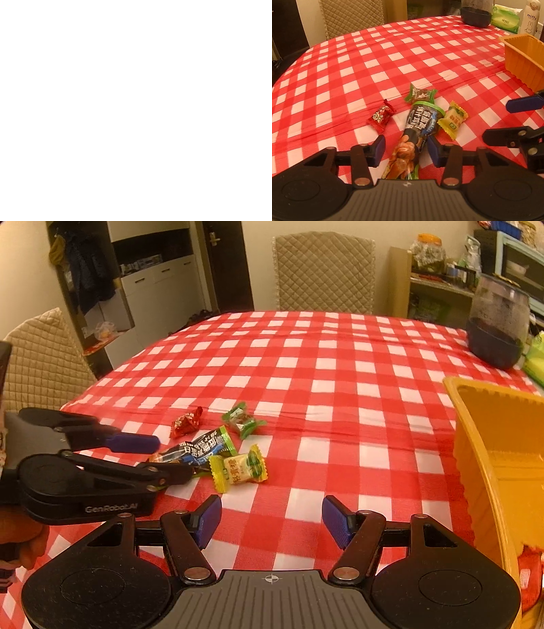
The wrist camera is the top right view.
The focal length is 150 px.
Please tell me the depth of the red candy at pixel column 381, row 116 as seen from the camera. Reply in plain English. The depth is 18.6 centimeters.
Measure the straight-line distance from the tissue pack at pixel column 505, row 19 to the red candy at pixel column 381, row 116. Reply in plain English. It's about 63.7 centimeters.
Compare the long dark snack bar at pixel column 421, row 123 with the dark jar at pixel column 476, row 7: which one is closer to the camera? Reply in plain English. The long dark snack bar is nearer the lens.
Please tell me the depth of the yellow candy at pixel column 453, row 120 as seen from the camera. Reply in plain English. It's about 18.0 centimeters away.
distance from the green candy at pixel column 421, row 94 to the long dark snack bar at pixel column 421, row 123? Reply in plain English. It's about 5.3 centimeters.
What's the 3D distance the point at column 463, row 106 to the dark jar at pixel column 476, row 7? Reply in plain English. ~42.0 centimeters
